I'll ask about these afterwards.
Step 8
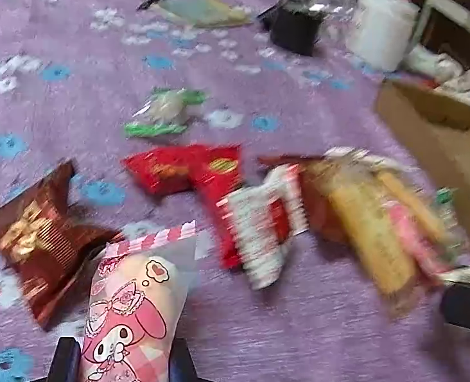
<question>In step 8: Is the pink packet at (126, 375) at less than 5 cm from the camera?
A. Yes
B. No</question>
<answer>B</answer>
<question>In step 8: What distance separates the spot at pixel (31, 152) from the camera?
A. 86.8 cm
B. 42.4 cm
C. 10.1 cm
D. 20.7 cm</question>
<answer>D</answer>
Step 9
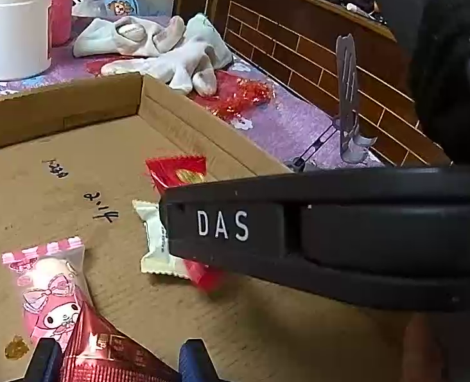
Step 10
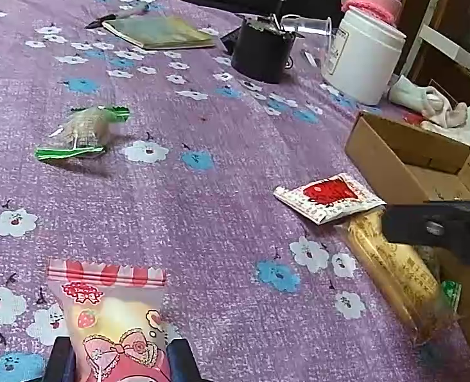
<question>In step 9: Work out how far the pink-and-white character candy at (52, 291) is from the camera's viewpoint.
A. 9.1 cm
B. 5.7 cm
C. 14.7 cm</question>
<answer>C</answer>
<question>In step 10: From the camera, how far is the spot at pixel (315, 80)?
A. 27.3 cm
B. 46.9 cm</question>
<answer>B</answer>
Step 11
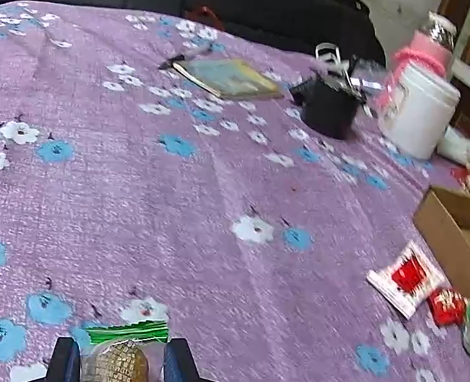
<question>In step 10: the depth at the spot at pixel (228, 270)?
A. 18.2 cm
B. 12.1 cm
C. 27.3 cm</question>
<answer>A</answer>
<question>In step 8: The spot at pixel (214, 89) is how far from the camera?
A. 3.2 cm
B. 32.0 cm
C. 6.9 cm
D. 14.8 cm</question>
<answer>B</answer>
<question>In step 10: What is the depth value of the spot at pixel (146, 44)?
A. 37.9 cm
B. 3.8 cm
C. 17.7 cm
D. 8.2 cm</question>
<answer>A</answer>
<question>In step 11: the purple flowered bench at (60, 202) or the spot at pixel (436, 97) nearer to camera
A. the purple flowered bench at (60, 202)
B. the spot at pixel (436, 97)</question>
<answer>A</answer>
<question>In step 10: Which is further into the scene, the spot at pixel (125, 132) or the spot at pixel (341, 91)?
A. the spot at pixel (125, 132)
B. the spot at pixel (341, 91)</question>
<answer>B</answer>
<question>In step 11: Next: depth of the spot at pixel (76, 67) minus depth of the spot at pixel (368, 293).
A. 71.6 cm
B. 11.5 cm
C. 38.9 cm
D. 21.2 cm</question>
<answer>B</answer>
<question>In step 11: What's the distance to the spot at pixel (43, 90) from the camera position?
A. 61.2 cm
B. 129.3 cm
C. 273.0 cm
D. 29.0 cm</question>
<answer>D</answer>
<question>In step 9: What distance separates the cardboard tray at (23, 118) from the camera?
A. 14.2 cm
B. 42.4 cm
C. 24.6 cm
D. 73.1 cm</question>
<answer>C</answer>
